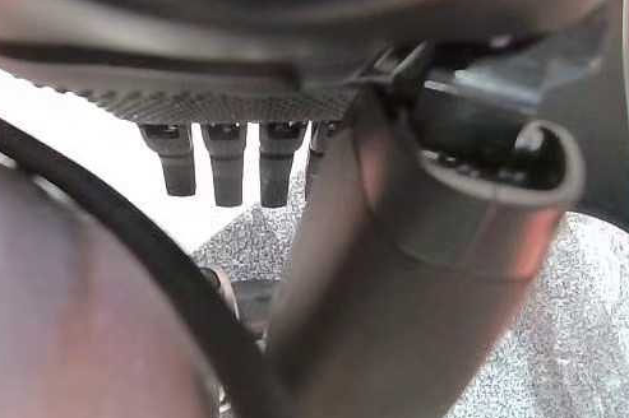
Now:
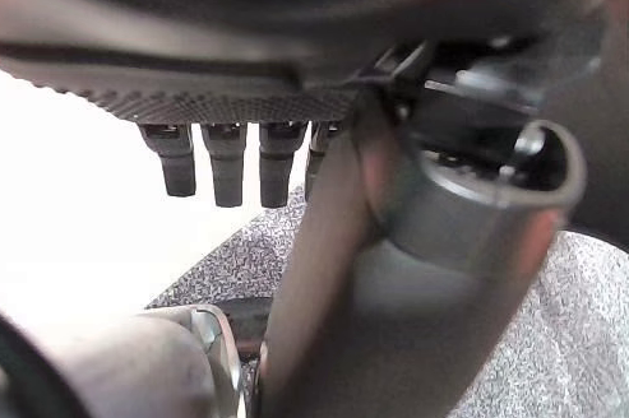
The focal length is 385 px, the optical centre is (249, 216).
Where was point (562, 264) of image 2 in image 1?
[563, 247]
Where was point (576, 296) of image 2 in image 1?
[577, 279]
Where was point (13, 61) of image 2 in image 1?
on the gripper
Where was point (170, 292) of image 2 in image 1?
hidden
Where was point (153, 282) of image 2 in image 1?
hidden
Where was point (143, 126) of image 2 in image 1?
on the gripper
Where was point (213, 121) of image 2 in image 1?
on the gripper
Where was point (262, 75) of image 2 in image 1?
on the gripper
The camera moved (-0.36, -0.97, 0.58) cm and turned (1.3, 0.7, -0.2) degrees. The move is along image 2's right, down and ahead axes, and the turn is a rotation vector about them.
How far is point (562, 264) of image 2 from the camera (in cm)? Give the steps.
Same point in image 1: (563, 247)
Lens distortion: small
Without the rotation = (563, 247) rotated by (-1.3, -0.7, 0.2) degrees = (556, 257)
Shift in y = 257 - 264 = -7 px, too small to triangulate
Depth: about 53.3 cm
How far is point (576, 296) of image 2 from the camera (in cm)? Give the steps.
Same point in image 1: (577, 279)
Lens distortion: small
Without the rotation = (577, 279) rotated by (-1.3, -0.7, 0.2) degrees = (570, 288)
Shift in y = 288 - 296 = -8 px, too small to triangulate
Depth: about 52.5 cm
